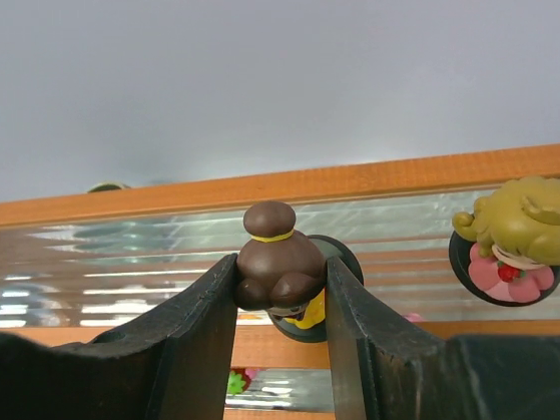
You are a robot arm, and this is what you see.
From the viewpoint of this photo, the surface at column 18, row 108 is 45.2cm away.
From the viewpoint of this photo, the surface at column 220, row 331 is 11.1cm away.
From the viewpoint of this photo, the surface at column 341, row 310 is 9.4cm away.
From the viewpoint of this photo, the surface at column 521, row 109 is 41.4cm away.
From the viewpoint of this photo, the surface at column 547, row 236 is 12.1cm away.
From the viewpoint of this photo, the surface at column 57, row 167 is 56.7cm away.
